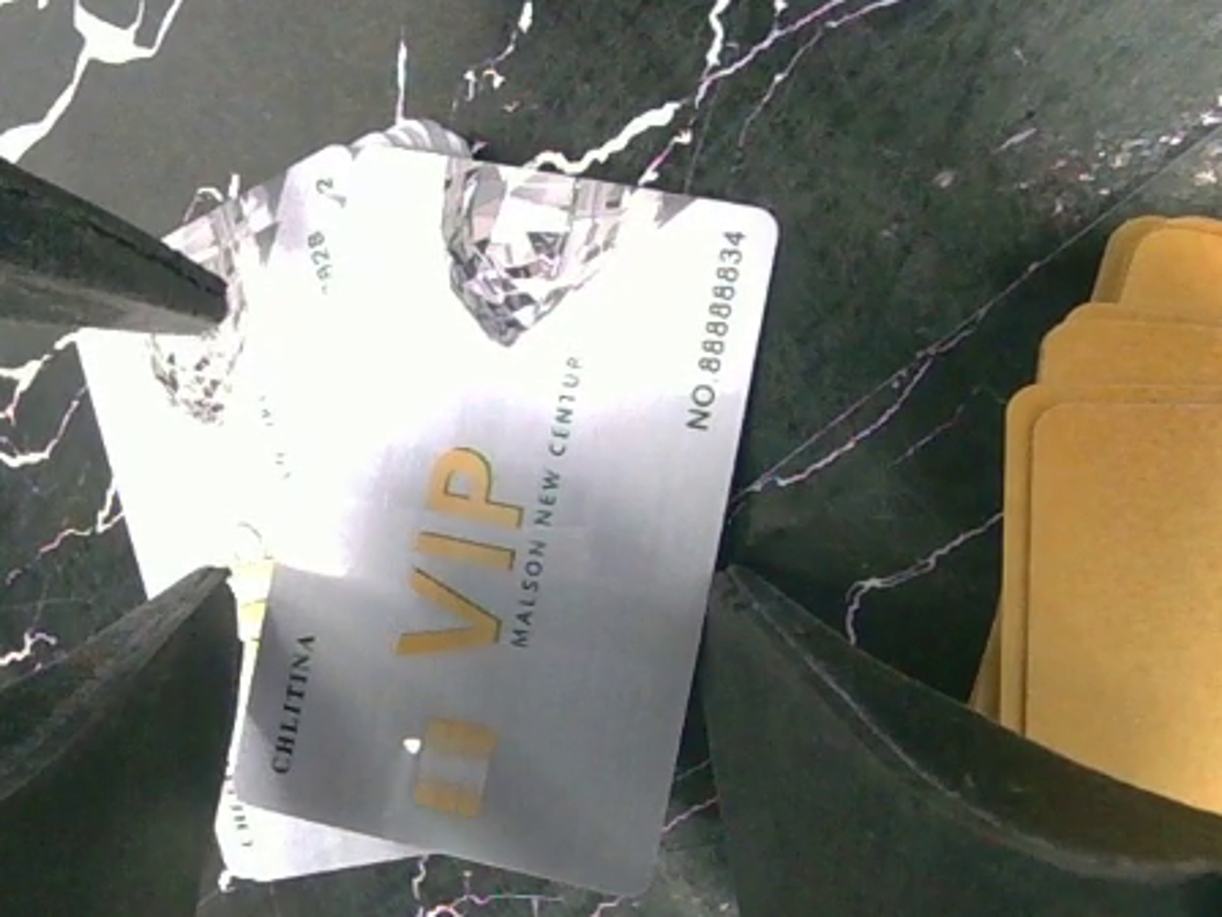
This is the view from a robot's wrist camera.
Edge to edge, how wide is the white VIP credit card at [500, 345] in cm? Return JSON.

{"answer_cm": 5.6}

